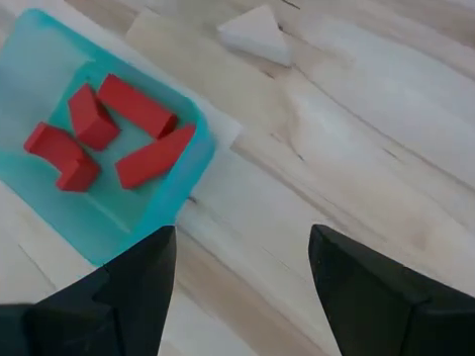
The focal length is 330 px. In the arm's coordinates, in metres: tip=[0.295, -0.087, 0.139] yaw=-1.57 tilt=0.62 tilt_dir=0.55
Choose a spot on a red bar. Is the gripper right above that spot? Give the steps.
Red bar: at (120, 96)
Spot straight below the gripper: (296, 236)
Offset right in the picture ≈ -0.141 m
Offset up in the picture ≈ 0.119 m
Picture right, in the arm's axes = (cos(yaw), sin(yaw)) = (cos(-1.57), sin(-1.57)) = (0.001, -1.000)
Picture up, in the arm's axes = (-sin(yaw), cos(yaw)) = (1.000, 0.001)
Move = offset right × picture right + offset up × picture up = -0.141 × (0.001, -1.000) + 0.119 × (1.000, 0.001) = (0.119, 0.141) m
Target = tip + move = (0.295, -0.087) + (0.119, 0.141) = (0.414, 0.054) m
Length of the move = √(0.119² + 0.141²) = 0.185 m
Lined up (within 0.02 m)? 0.185 ≥ 0.02, so no
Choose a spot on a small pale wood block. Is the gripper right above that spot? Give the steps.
Small pale wood block: at (251, 33)
Spot straight below the gripper: (296, 236)
Offset right in the picture ≈ -0.030 m
Offset up in the picture ≈ 0.166 m
Picture right, in the arm's axes = (cos(yaw), sin(yaw)) = (cos(-1.57), sin(-1.57)) = (0.001, -1.000)
Picture up, in the arm's axes = (-sin(yaw), cos(yaw)) = (1.000, 0.001)
Move = offset right × picture right + offset up × picture up = -0.030 × (0.001, -1.000) + 0.166 × (1.000, 0.001) = (0.166, 0.030) m
Target = tip + move = (0.295, -0.087) + (0.166, 0.030) = (0.461, -0.057) m
Length of the move = √(0.166² + 0.030²) = 0.169 m
Lined up (within 0.02 m)? 0.169 ≥ 0.02, so no
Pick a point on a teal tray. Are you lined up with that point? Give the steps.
Teal tray: at (51, 60)
Spot straight below the gripper: (296, 236)
Offset right in the picture ≈ -0.206 m
Offset up in the picture ≈ 0.157 m
Picture right, in the arm's axes = (cos(yaw), sin(yaw)) = (cos(-1.57), sin(-1.57)) = (0.001, -1.000)
Picture up, in the arm's axes = (-sin(yaw), cos(yaw)) = (1.000, 0.001)
Move = offset right × picture right + offset up × picture up = -0.206 × (0.001, -1.000) + 0.157 × (1.000, 0.001) = (0.157, 0.206) m
Target = tip + move = (0.295, -0.087) + (0.157, 0.206) = (0.452, 0.119) m
Length of the move = √(0.157² + 0.206²) = 0.259 m
Lined up (within 0.02 m)? 0.259 ≥ 0.02, so no
